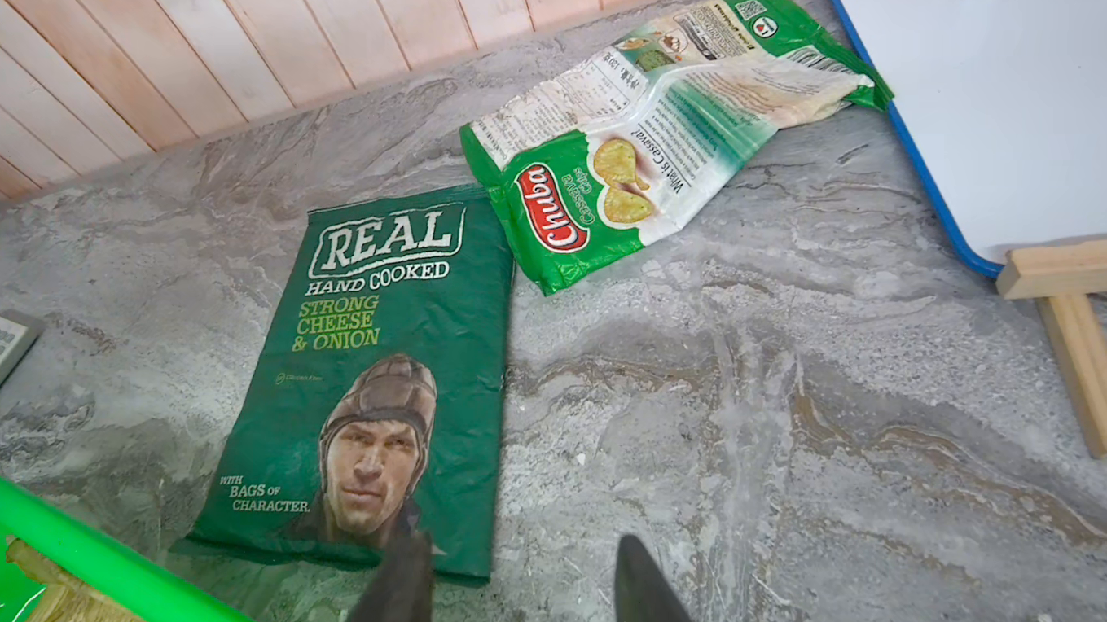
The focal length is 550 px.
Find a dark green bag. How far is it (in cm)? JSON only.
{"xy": [360, 456], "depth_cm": 33.3}
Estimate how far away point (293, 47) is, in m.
0.579
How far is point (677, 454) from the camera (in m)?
0.294
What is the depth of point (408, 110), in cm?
53.4
